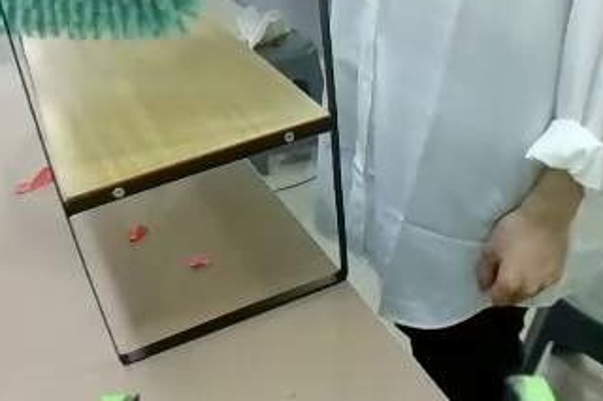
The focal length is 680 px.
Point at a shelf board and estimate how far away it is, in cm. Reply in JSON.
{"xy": [138, 113], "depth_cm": 52.7}
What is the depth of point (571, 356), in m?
1.464
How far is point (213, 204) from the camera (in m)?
0.703
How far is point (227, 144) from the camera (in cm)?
47.3
